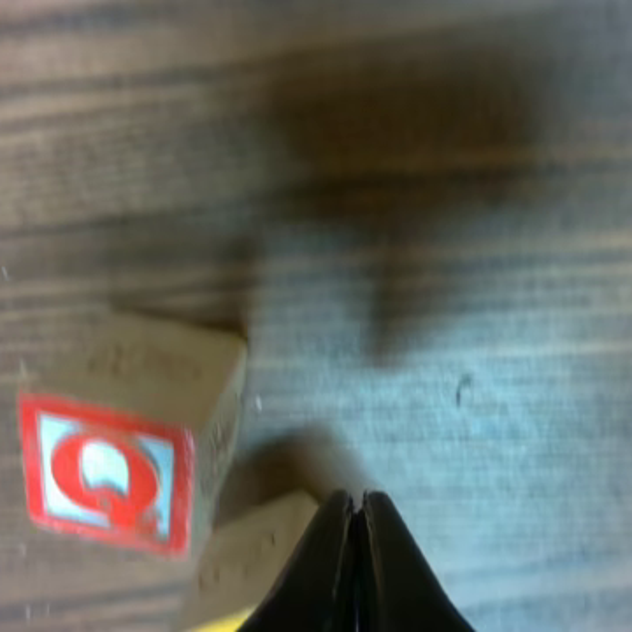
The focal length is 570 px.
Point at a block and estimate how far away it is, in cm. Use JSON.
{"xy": [127, 413], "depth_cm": 9.0}
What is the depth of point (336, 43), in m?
0.090
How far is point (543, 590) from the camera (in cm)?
13.6
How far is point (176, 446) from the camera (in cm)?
9.1
